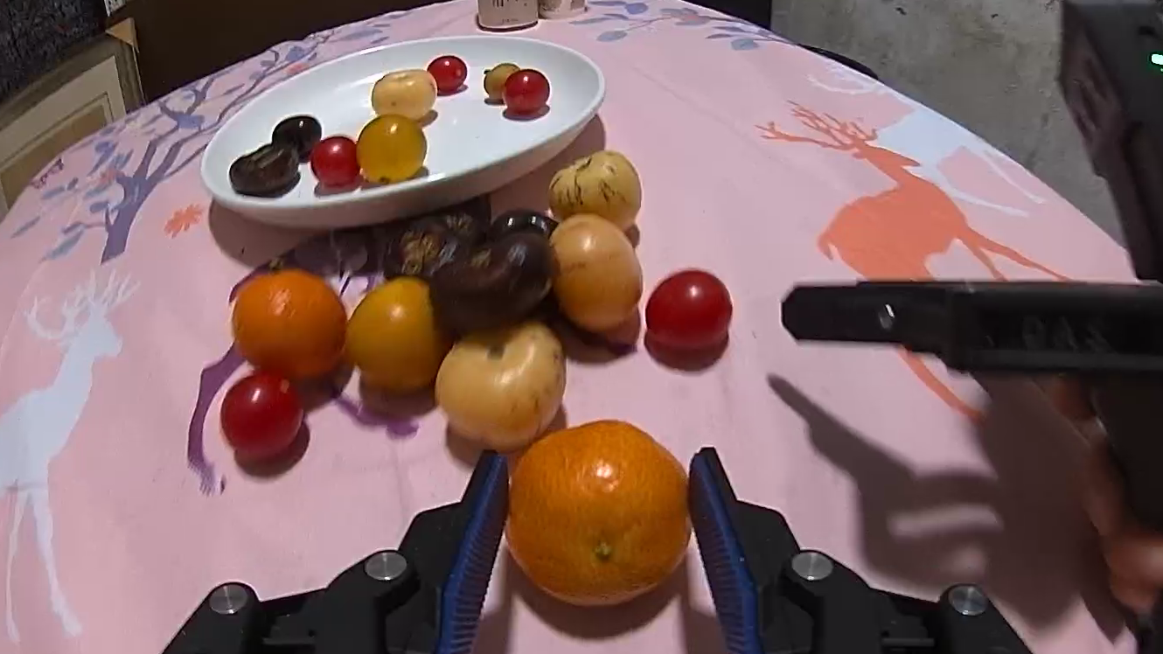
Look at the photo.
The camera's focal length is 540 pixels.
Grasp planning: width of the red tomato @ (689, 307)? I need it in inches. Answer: about 1.2in
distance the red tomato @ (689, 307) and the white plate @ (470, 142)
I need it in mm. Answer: about 187mm
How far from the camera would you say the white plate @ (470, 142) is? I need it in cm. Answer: about 29.7cm
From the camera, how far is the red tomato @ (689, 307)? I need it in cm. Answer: about 18.4cm
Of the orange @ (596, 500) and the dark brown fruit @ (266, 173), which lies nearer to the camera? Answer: the orange
